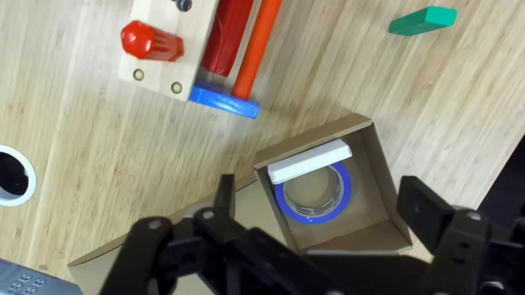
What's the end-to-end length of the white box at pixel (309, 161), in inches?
3.6 in
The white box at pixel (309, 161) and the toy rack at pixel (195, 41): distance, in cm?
16.9 cm
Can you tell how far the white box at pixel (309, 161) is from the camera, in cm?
32.9 cm
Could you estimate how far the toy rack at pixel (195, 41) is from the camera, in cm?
27.8 cm
